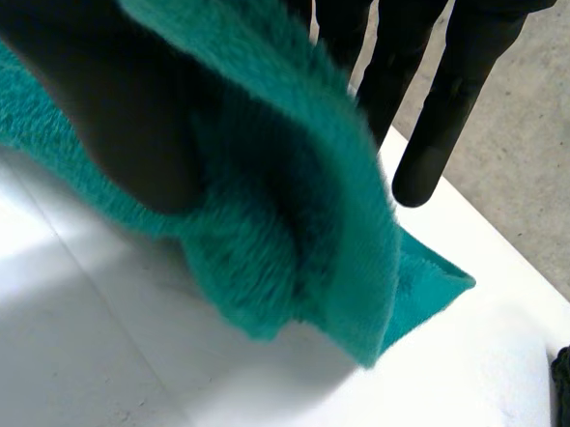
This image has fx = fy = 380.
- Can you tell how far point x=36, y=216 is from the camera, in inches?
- 6.1 in
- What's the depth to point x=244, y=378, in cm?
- 15.9 cm
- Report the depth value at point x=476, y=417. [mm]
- 232 mm
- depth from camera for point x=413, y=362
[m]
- 0.232 m
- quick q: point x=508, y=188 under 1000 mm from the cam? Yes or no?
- Yes
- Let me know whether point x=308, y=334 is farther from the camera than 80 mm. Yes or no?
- Yes
